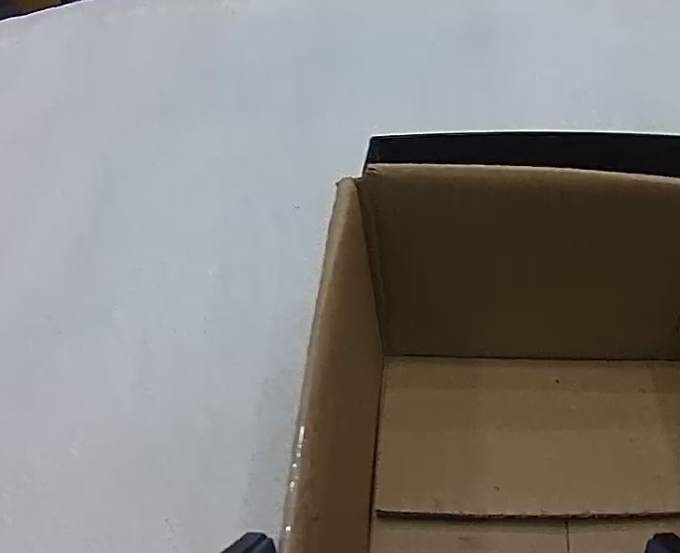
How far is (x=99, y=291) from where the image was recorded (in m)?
0.345

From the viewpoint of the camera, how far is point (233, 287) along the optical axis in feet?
1.078

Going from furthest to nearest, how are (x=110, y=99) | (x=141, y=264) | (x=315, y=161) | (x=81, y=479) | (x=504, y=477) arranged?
1. (x=110, y=99)
2. (x=315, y=161)
3. (x=141, y=264)
4. (x=81, y=479)
5. (x=504, y=477)

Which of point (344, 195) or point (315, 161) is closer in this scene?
point (344, 195)

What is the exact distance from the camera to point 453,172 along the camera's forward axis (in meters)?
0.201

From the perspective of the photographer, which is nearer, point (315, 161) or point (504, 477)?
point (504, 477)

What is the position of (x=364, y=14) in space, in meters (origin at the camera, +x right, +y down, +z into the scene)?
(0.012, -0.197, 0.500)

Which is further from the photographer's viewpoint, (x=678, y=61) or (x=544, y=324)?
(x=678, y=61)

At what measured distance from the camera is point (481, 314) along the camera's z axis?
240 mm

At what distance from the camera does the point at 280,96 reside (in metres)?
0.436

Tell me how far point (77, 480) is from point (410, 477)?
143 mm

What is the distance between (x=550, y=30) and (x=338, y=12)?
0.521 ft

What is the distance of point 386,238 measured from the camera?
22.1 centimetres

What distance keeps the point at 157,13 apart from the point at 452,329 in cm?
45.0

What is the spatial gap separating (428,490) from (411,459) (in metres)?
0.014

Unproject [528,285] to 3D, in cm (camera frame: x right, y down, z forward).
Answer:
(6.2, 0.3, 22.6)

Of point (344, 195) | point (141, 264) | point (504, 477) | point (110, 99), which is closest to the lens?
point (344, 195)

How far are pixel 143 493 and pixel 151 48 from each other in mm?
376

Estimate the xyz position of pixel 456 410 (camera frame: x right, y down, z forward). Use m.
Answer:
(0.042, 0.049, 0.248)

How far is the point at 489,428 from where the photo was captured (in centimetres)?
24.1

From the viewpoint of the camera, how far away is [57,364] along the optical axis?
317mm

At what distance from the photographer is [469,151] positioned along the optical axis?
0.325m

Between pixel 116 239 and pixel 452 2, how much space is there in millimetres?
304
